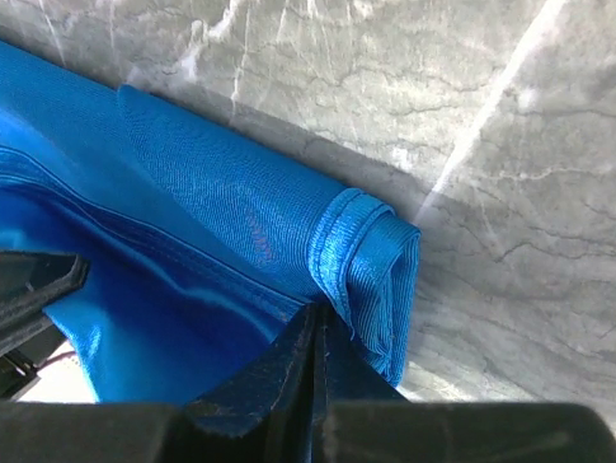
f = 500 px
Which one's nearer, pixel (371, 333) or pixel (484, 99)? Answer in a sentence. Looking at pixel (371, 333) and pixel (484, 99), what sits nearer the lens is pixel (484, 99).
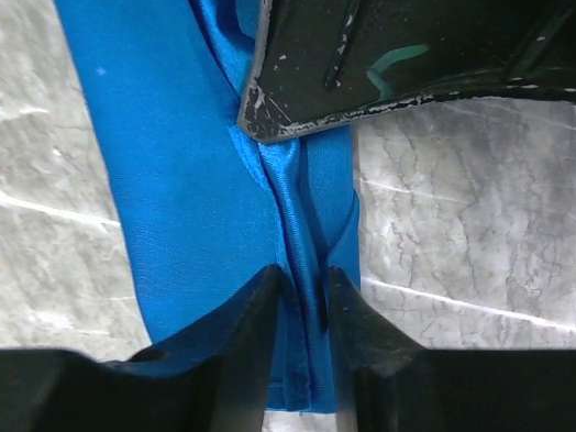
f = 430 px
Which one's nearer, pixel (367, 285) or pixel (311, 256)? Answer in a sentence. Looking at pixel (367, 285) and pixel (311, 256), what sits nearer the lens is pixel (311, 256).
